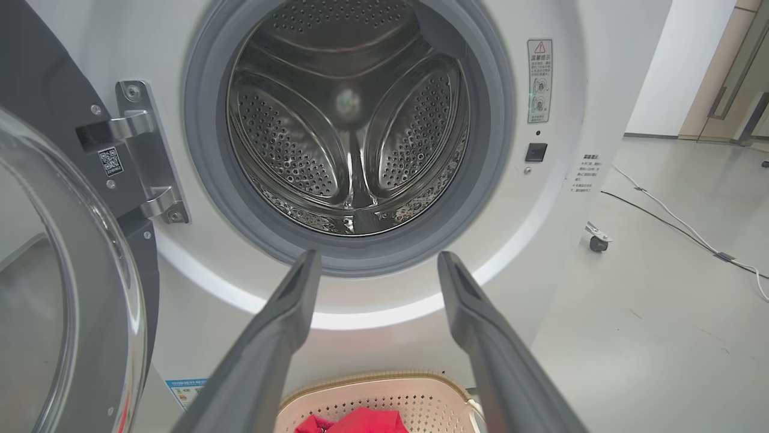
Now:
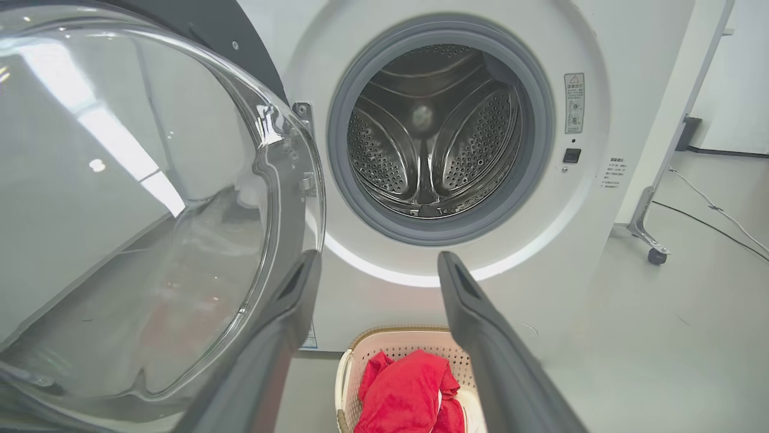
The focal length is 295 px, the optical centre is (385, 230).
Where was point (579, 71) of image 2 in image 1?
[546, 37]
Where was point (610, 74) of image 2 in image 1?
[586, 41]
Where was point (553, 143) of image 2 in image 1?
[513, 136]
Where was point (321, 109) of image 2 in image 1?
[167, 89]
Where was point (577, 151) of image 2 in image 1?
[542, 147]
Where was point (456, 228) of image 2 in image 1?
[396, 250]
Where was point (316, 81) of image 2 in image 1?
[153, 44]
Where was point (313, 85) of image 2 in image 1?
[148, 51]
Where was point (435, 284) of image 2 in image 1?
[375, 322]
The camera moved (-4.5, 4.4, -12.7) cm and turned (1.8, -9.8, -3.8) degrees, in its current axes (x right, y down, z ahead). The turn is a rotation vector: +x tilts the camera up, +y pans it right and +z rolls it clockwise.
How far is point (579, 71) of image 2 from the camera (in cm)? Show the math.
Same point in image 1: (546, 37)
Lens distortion: small
With the camera's turn undone = (546, 37) rotated by (-1.8, 9.8, 3.8) degrees = (629, 41)
Shift in x = 629 - 579 = 50 px
Pixels from centre = 629 - 385 = 244 px
Depth = (focal length × move right - pixels from centre × move ahead) / shift = (295 × (-4.5) - 244 × (-12.7)) / 50 = (-1327.5 - (-3098.8)) / 50 = 1771.3 / 50 = 35.4 cm
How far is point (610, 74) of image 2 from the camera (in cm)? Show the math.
Same point in image 1: (586, 41)
Lens distortion: small
With the camera's turn undone = (586, 41) rotated by (-1.8, 9.8, 3.8) degrees = (679, 44)
Shift in x = 679 - 610 = 69 px
Pixels from centre = 679 - 385 = 294 px
Depth = (focal length × move right - pixels from centre × move ahead) / shift = (295 × (-4.5) - 294 × (-12.7)) / 69 = (-1327.5 - (-3733.8)) / 69 = 2406.3 / 69 = 34.9 cm
